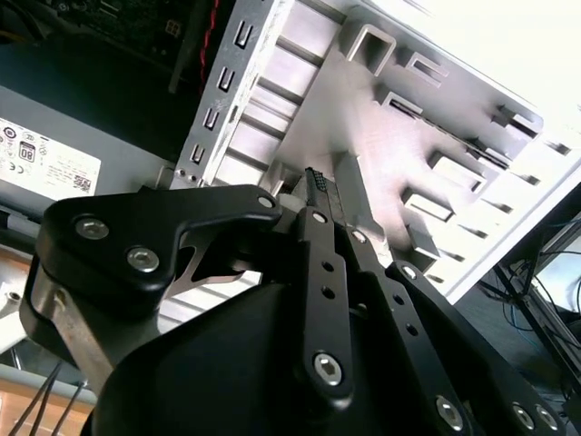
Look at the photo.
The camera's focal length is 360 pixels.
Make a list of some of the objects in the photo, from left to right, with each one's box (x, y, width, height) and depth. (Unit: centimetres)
1. gray power supply: [0, 35, 199, 184], 20.8 cm
2. green circuit board: [39, 0, 154, 66], 30.4 cm

